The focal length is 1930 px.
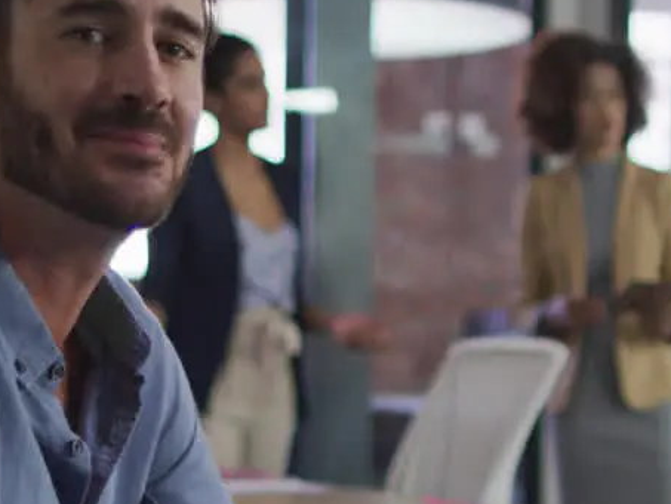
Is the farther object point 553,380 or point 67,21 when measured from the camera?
point 553,380

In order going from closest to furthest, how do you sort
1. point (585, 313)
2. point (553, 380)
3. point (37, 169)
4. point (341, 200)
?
point (37, 169)
point (553, 380)
point (585, 313)
point (341, 200)

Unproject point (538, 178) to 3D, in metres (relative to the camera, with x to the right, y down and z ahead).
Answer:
(0.53, -0.19, 5.02)

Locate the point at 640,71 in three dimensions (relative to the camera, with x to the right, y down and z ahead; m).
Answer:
(0.77, -0.45, 4.84)

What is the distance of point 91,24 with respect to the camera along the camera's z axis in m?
1.53

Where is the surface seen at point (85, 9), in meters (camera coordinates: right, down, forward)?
(-0.20, -0.19, 1.52)

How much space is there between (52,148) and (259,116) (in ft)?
10.5

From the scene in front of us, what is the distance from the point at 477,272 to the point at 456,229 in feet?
0.53

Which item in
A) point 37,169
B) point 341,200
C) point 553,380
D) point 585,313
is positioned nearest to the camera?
point 37,169

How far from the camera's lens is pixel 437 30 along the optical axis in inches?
243

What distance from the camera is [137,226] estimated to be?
155 centimetres

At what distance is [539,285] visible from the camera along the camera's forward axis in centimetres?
497

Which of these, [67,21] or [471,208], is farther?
[471,208]

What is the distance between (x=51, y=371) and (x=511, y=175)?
4.86 metres

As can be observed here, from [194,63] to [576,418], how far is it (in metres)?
3.33

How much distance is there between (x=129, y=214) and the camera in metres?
1.53

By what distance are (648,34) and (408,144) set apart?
2.78ft

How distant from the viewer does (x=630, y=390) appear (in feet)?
15.4

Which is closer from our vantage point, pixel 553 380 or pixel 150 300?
pixel 553 380

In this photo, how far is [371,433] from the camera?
608 centimetres

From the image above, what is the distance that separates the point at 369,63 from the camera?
19.8ft

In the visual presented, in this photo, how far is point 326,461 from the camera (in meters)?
6.06

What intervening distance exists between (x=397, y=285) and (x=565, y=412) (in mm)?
1334
